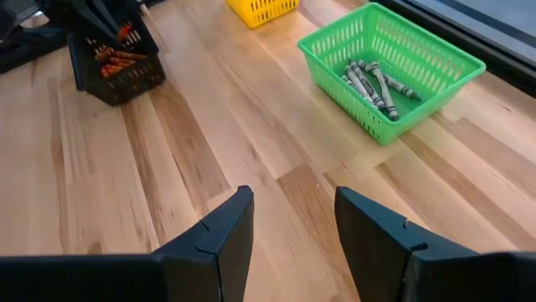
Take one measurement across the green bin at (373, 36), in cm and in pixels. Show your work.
Actual size ≈ 11.3 cm
Edge pixels: (342, 106), (420, 27)
Size in the image = √((420 - 342)² + (106 - 27)²) = 111 px
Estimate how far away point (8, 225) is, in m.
0.311
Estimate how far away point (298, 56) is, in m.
0.380
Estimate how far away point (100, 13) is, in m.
0.342
